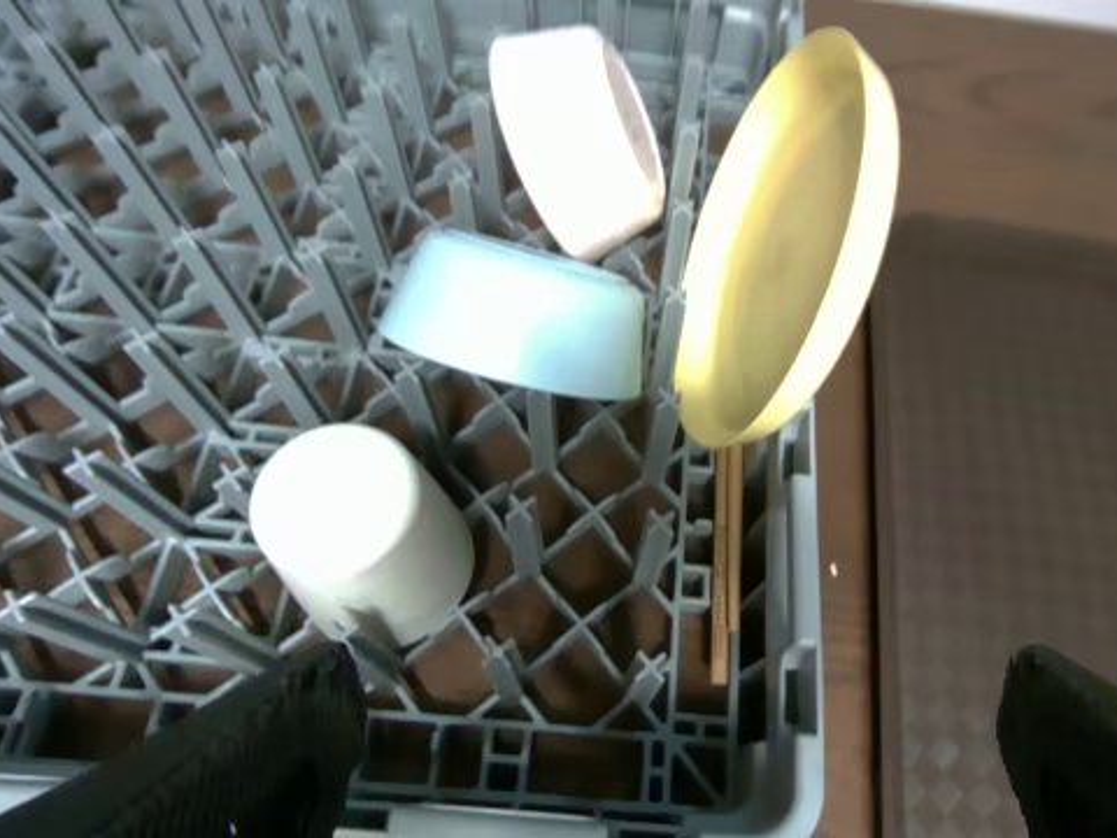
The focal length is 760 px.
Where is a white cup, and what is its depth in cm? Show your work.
Position in the image: (354, 520)
Edge pixels: (288, 589), (434, 482)
Size in the image = sqrt((434 - 288)^2 + (589 - 482)^2) = 181 px
True size ≈ 6.1 cm
Depth = focal length * true size / size in the image = 760 * 6.1 / 181 = 25.6 cm
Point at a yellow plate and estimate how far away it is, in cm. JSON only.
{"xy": [799, 206], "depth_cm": 35.8}
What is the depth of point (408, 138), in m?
0.465
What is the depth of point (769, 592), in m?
0.310
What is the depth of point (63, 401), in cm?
34.4
